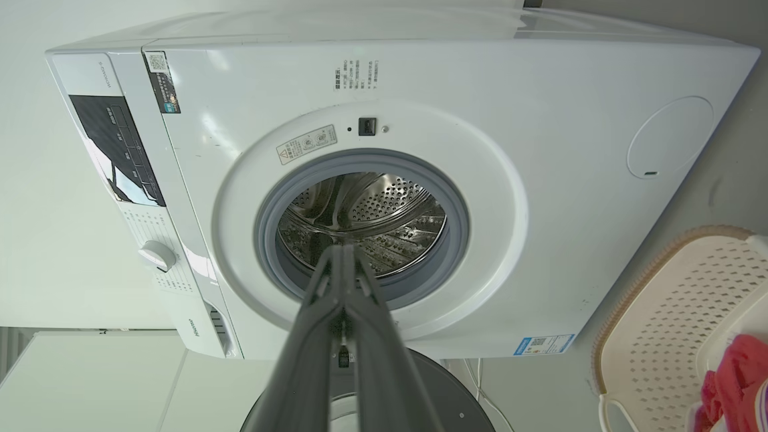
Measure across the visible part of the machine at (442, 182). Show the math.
Physical size: about 81.7 cm
Endpoints: (104, 182), (680, 182)
Size in pixels = 680 - 104 = 576 px
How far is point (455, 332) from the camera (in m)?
0.655
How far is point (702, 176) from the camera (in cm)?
44.4
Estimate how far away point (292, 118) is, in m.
0.384
